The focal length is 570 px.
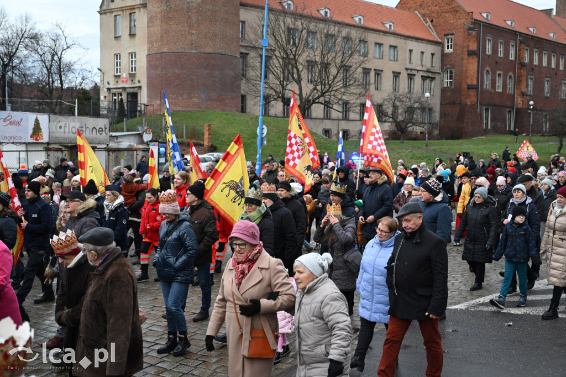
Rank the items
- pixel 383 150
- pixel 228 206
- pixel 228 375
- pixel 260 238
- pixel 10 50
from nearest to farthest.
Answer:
1. pixel 228 375
2. pixel 260 238
3. pixel 228 206
4. pixel 383 150
5. pixel 10 50

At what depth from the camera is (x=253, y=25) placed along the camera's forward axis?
53750 millimetres

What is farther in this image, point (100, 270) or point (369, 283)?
point (369, 283)

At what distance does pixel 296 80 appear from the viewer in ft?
166

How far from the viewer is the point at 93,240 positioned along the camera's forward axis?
4.71 m

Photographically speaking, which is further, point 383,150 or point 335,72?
point 335,72

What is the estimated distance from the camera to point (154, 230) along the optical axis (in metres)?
10.4

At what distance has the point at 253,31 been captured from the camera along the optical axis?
176 ft

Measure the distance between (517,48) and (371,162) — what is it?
228ft

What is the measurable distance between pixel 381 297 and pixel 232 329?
199 cm

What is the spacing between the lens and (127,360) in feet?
15.7

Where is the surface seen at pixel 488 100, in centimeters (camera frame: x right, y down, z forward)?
(2500, -1070, 6956)

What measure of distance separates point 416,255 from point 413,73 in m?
64.0

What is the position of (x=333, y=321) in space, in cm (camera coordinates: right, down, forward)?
(42, 109, 471)

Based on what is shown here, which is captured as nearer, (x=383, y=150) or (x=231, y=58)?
(x=383, y=150)

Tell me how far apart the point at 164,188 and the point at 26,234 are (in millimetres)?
4939

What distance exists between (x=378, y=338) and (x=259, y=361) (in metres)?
3.28

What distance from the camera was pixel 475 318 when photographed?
28.0ft

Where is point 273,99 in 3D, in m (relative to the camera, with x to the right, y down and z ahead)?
(-0.80, -7.79, 50.28)

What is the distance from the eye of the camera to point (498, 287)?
10.6m

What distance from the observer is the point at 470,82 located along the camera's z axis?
67.2 metres

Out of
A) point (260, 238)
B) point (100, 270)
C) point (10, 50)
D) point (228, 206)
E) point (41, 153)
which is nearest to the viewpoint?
point (100, 270)

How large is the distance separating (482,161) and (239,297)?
24.9m
